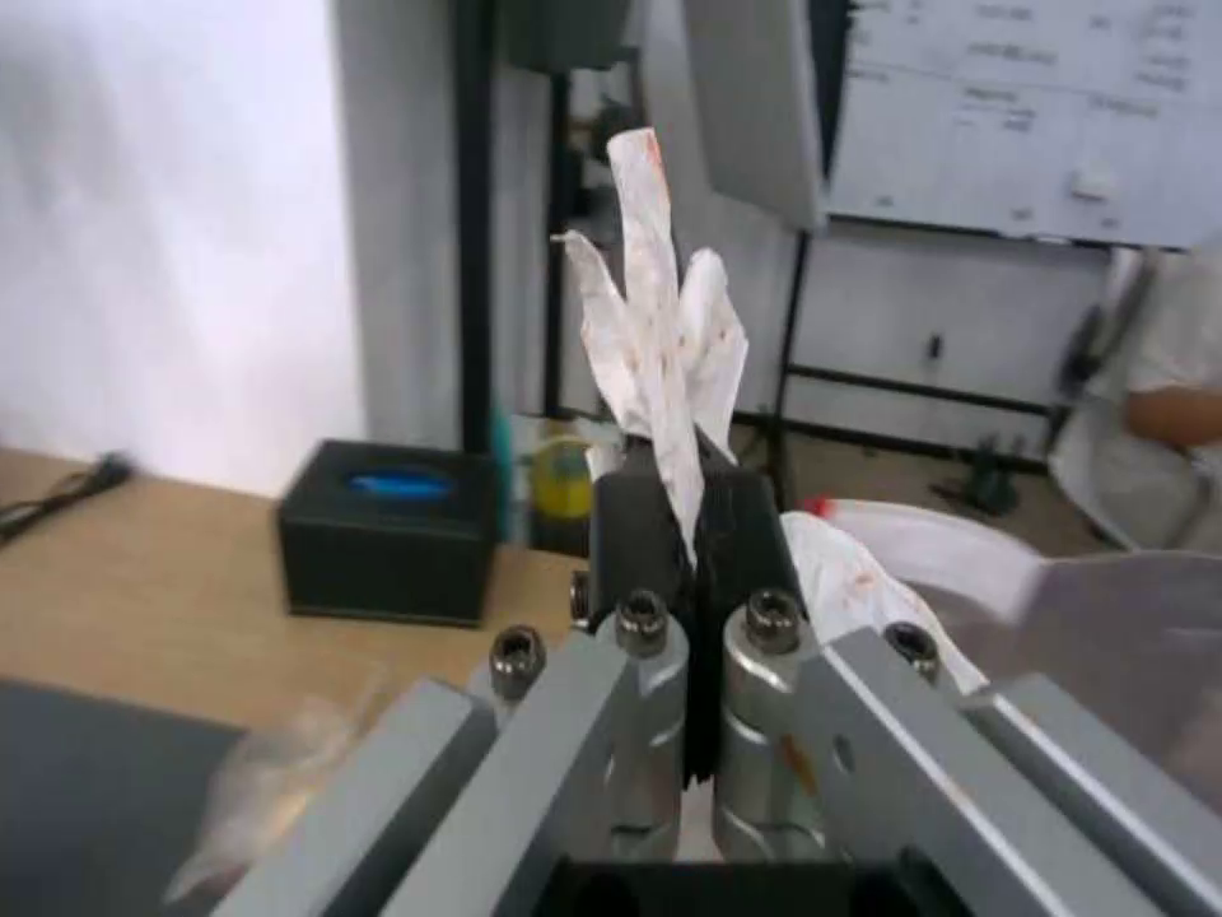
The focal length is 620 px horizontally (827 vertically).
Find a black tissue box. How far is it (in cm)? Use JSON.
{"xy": [388, 526], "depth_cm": 60.0}
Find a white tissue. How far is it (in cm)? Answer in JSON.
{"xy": [663, 348], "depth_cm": 13.0}
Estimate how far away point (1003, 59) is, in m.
2.276
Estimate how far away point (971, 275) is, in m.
2.711
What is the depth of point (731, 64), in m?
1.585
